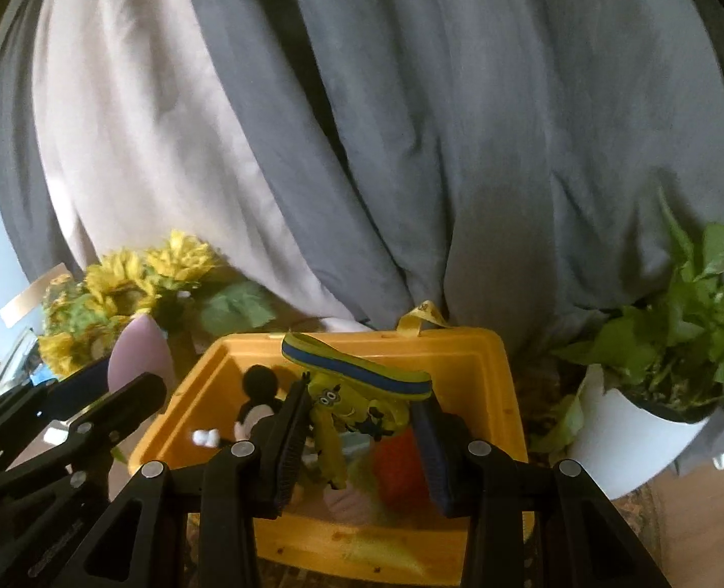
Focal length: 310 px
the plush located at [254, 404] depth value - 27.1 centimetres
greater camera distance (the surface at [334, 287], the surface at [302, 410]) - the surface at [334, 287]
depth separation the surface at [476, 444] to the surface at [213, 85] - 24.2 centimetres
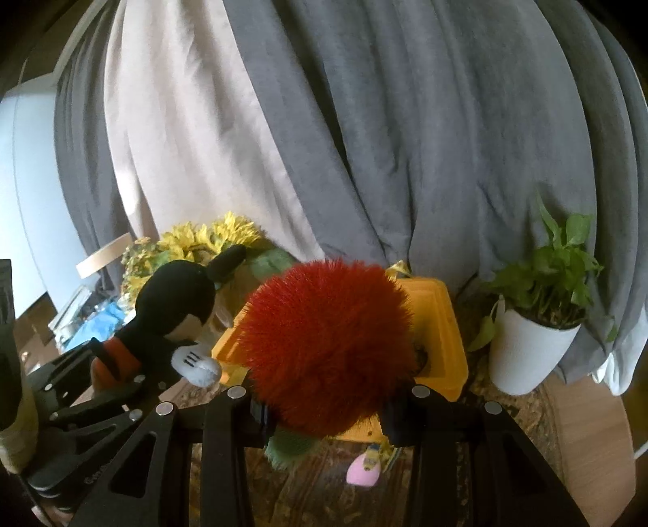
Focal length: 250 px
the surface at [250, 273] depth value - 43.6 centimetres
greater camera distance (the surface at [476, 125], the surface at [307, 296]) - the surface at [476, 125]
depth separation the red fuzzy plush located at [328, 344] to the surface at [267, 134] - 35.2 centimetres
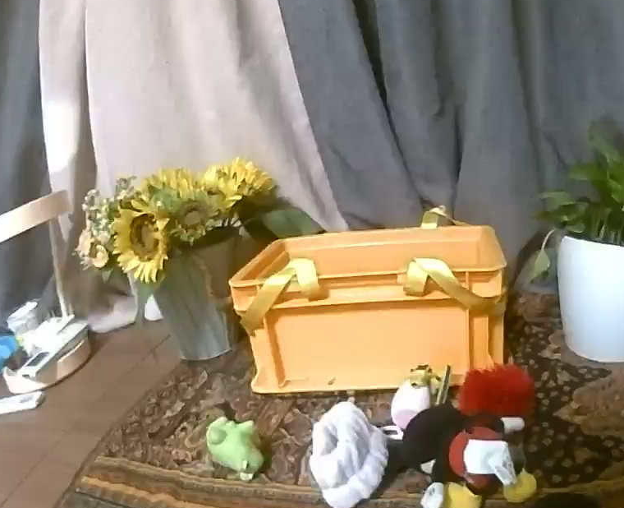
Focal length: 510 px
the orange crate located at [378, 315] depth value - 52.8 centimetres
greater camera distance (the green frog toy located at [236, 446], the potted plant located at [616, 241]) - the potted plant
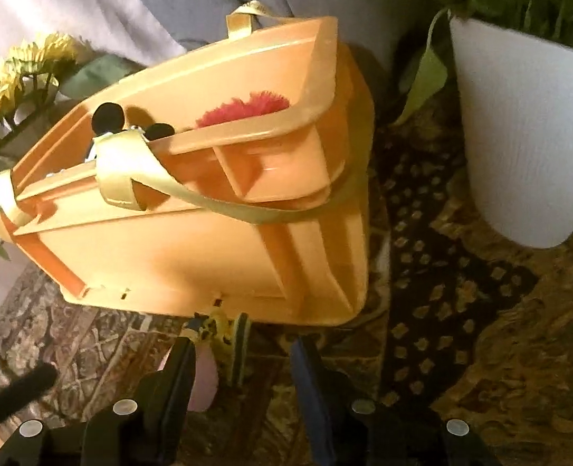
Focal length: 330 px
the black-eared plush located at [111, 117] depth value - 26.3 centimetres
